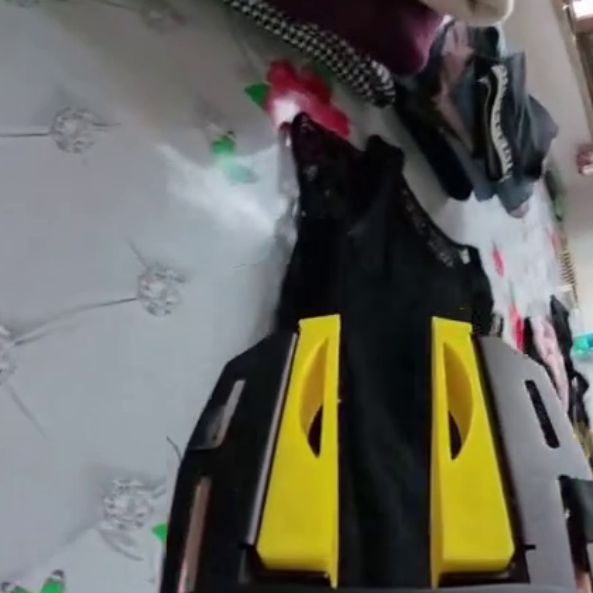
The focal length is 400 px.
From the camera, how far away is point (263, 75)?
0.388m

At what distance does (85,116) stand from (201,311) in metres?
0.163

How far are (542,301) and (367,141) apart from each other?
3.559 ft

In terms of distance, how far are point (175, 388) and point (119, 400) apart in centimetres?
4.2

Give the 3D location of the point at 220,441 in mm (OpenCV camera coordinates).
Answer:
(-17, 31, 83)

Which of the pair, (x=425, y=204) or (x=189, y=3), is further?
(x=425, y=204)

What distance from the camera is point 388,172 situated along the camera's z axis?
0.481 metres

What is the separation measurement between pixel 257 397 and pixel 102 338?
18.7 centimetres

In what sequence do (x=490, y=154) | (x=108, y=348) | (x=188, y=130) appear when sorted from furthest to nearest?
(x=490, y=154), (x=188, y=130), (x=108, y=348)

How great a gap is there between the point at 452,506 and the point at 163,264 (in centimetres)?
25.9

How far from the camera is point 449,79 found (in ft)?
1.612

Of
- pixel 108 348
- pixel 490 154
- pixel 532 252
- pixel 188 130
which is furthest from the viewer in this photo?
pixel 532 252

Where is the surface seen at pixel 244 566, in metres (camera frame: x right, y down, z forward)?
(-0.011, 0.046, 0.060)

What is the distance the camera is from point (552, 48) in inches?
51.43

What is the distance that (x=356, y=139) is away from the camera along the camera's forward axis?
1.631ft

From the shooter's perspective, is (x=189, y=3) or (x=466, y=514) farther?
(x=189, y=3)

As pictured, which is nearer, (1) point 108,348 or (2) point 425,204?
(1) point 108,348

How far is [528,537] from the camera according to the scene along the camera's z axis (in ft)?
0.174

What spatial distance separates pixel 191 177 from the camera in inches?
12.25

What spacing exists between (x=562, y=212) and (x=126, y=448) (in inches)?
103.78

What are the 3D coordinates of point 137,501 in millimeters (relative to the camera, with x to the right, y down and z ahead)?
(-108, 126, 230)

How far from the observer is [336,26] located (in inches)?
13.75

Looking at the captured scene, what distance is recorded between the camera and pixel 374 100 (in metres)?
0.492
